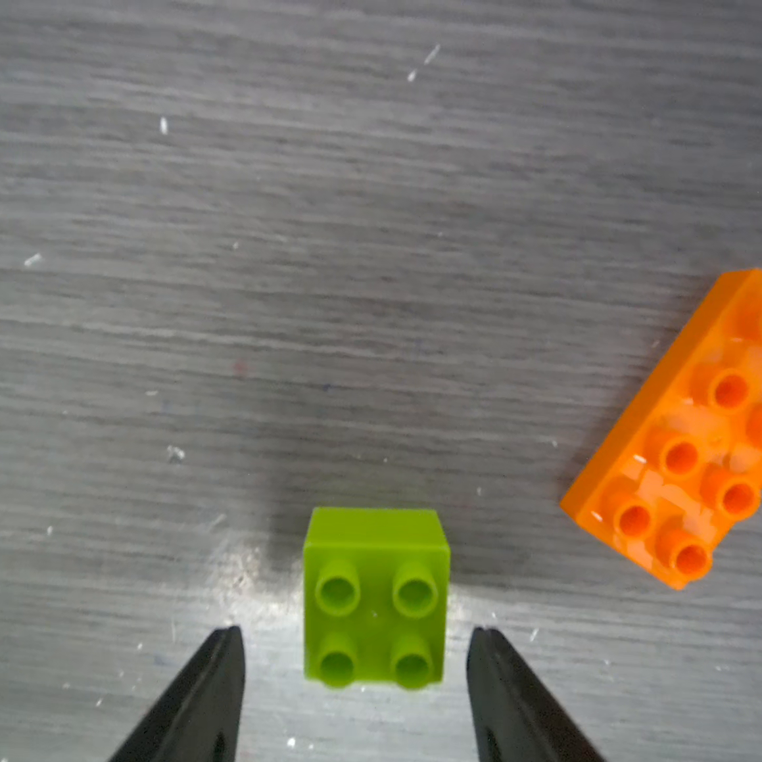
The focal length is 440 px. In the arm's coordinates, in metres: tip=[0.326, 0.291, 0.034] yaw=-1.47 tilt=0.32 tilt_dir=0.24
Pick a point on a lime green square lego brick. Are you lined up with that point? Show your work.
Lime green square lego brick: at (374, 595)
Where the gripper would land: (373, 648)
Error right in the picture ≈ 0.000 m
Error up in the picture ≈ 0.012 m
Picture right, in the arm's axes = (cos(yaw), sin(yaw)) = (cos(-1.47), sin(-1.47)) = (0.101, -0.995)
Picture up, in the arm's axes = (-sin(yaw), cos(yaw)) = (0.995, 0.101)
Move = error right · picture right + error up · picture up = 0.000 · (0.101, -0.995) + 0.012 · (0.995, 0.101) = (0.012, 0.001) m
New position = tip + move = (0.326, 0.291) + (0.012, 0.001) = (0.338, 0.292) m
Length of the move = √(0.012² + 0.001²) = 0.012 m
Lined up (within 0.02 m)? 0.012 < 0.02, so yes
